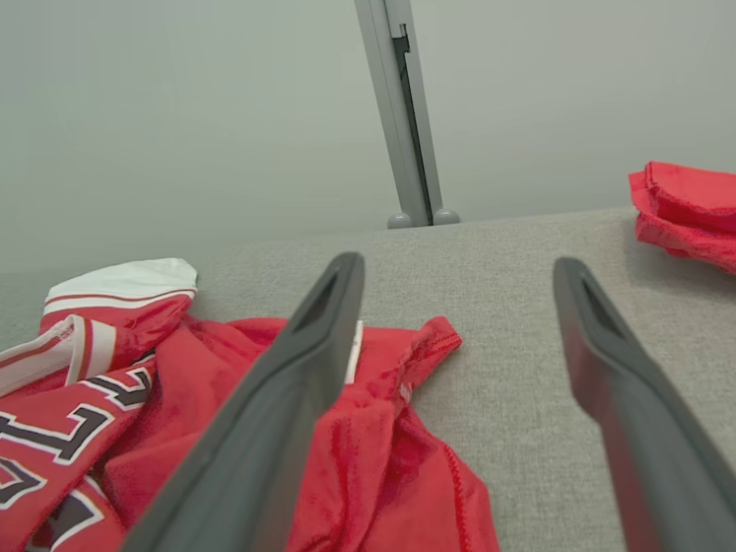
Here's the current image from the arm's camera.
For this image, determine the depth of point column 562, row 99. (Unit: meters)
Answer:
0.561 meters
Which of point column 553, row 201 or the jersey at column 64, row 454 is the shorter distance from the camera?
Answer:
the jersey at column 64, row 454
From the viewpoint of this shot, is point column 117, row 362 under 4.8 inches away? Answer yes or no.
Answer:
no
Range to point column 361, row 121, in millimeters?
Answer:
647 millimeters
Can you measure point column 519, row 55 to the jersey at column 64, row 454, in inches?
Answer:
22.1 inches
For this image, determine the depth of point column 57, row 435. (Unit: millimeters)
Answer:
230 millimeters
